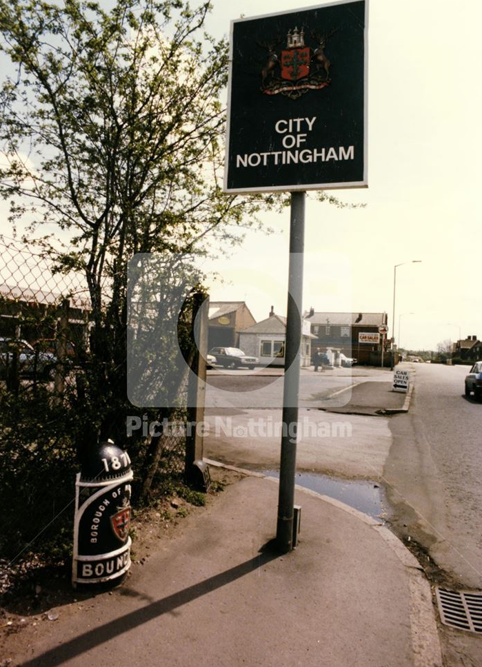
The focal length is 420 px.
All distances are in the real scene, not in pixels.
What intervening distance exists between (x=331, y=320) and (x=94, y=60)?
203 feet

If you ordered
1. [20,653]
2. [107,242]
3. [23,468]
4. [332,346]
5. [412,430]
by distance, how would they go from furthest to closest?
[332,346]
[412,430]
[107,242]
[23,468]
[20,653]

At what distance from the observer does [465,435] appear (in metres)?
10.2

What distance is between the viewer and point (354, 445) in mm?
8803

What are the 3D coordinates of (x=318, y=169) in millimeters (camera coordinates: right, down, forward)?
(723, -1520, 3916)

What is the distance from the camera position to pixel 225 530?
170 inches

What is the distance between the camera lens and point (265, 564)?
3714 mm

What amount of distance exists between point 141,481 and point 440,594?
307 cm

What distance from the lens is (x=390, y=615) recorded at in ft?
10.2

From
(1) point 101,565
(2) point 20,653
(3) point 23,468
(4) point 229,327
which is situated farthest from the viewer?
(4) point 229,327

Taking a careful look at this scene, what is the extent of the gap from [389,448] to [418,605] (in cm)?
565

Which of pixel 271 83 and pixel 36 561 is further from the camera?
pixel 271 83

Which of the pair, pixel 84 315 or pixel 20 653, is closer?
pixel 20 653

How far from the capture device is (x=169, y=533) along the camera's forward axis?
13.6 feet

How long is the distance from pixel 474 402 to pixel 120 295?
53.8 feet

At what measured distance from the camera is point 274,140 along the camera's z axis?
403cm

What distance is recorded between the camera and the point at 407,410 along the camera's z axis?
46.9 feet

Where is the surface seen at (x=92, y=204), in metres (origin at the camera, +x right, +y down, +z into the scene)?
(-1.75, -1.51, 4.93)

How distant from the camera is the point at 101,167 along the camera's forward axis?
4.88m

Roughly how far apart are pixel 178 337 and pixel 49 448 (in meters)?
1.76

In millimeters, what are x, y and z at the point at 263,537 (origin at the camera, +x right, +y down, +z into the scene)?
(228, 2051, 4220)

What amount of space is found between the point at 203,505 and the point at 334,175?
3.84m

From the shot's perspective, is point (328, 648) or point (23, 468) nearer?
point (328, 648)
